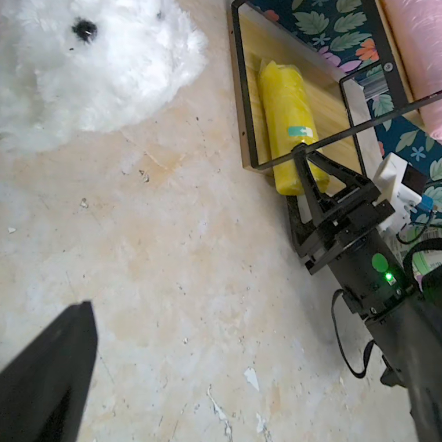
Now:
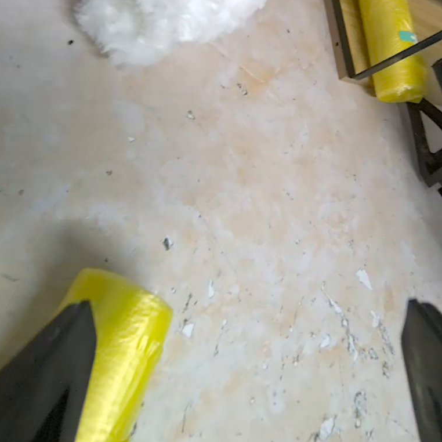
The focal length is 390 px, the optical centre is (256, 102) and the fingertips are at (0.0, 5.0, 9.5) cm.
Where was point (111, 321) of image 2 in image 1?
out of view
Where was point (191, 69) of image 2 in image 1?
[92, 154]
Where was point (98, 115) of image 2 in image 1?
out of view
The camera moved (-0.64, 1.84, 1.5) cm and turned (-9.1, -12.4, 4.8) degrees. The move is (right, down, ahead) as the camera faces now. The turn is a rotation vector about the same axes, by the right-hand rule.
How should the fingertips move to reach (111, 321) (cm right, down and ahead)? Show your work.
Match in image 1: out of view, so can't triangulate
Estimated depth ≈ 16.2 cm
Right of the camera ≈ -6.0 cm
Down from the camera ≈ 8.5 cm
From the fingertips = (right, down, depth) − fingertips = (-6.0, 8.5, 16.2) − (0.0, 5.0, 9.5) = (-6.0, 3.5, 6.7) cm
Between the fingers? no
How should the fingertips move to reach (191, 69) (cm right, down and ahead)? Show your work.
Match in image 1: (92, 154)
Lens distortion: small, but non-square pixels can throw off triangulation
Estimated depth ≈ 28.5 cm
Right of the camera ≈ -4.7 cm
Down from the camera ≈ -2.2 cm
From the fingertips = (right, down, depth) − fingertips = (-4.7, -2.2, 28.5) − (0.0, 5.0, 9.5) = (-4.7, -7.2, 19.0) cm
Between the fingers? no
